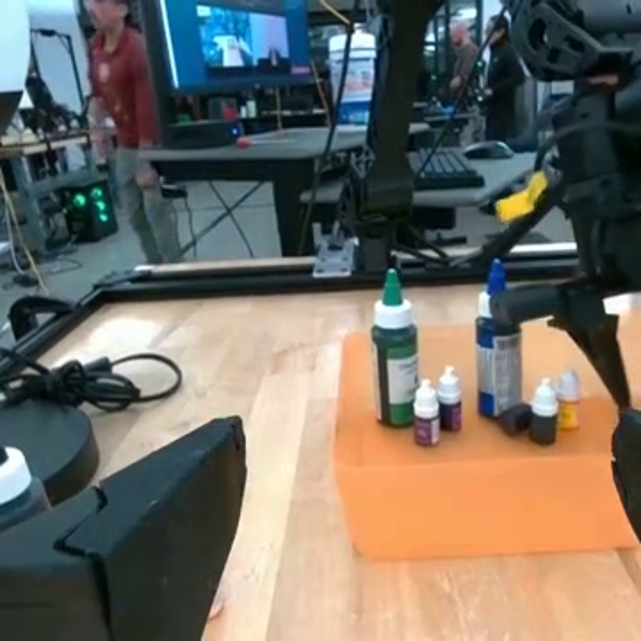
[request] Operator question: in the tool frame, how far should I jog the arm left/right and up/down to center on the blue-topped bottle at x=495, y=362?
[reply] Right 0.077 m / down 0.109 m
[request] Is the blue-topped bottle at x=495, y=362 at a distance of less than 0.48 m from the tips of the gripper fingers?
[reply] Yes
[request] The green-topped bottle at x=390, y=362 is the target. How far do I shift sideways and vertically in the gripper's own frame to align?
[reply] Right 0.002 m / down 0.110 m
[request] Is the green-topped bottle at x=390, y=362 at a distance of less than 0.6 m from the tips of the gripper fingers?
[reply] Yes
